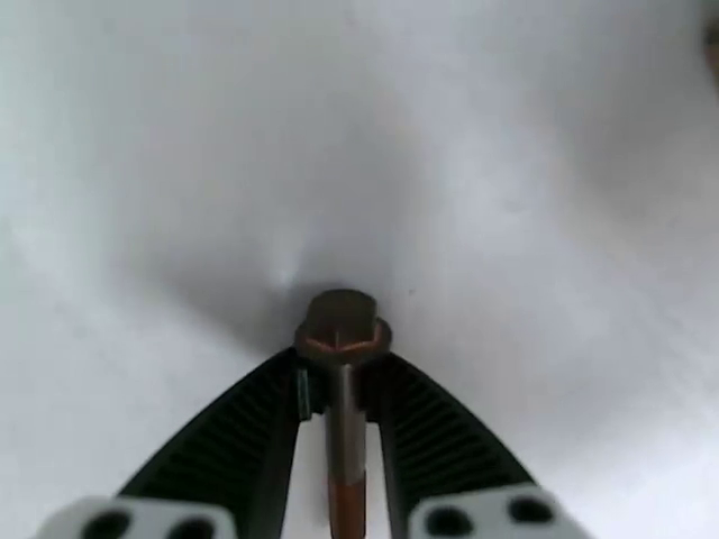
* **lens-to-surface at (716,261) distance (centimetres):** 12.0
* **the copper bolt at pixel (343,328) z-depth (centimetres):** 11.0
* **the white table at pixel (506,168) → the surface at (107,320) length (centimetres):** 9.3
